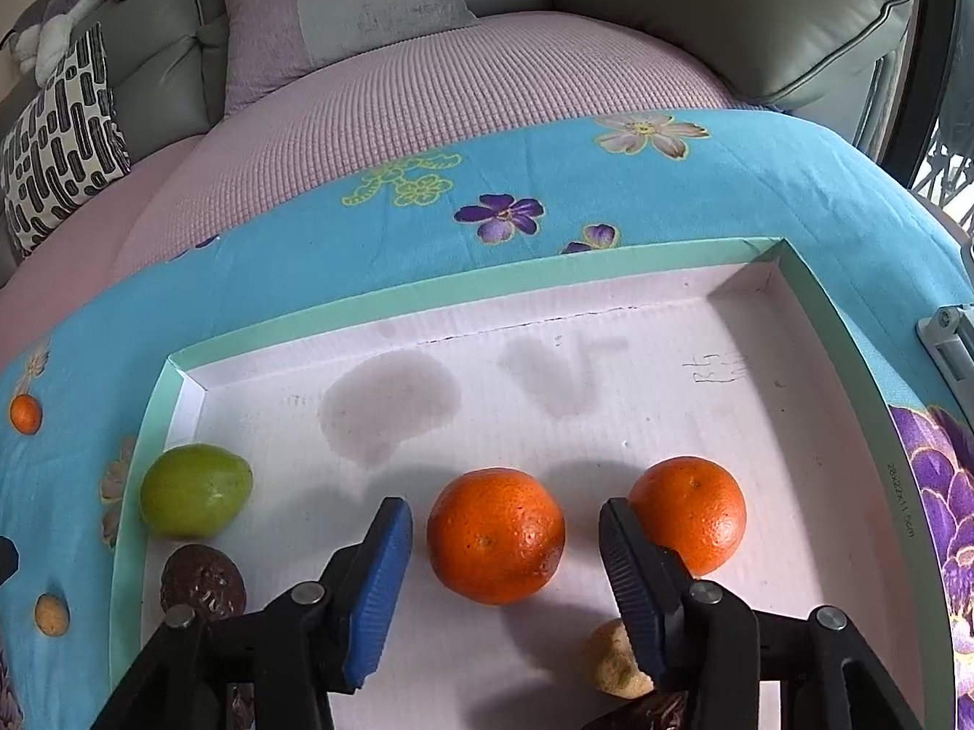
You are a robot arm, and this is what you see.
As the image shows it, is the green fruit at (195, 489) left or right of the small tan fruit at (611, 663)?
Left
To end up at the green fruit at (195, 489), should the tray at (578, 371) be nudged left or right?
Left
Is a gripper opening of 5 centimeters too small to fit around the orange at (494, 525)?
No
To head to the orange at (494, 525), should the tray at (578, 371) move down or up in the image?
Down
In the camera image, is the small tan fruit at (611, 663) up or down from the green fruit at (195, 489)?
Down
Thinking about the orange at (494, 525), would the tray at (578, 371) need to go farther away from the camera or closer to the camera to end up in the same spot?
Closer
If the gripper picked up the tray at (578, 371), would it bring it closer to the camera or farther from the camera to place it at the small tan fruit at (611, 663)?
Closer
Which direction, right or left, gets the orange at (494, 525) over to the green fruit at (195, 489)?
Left
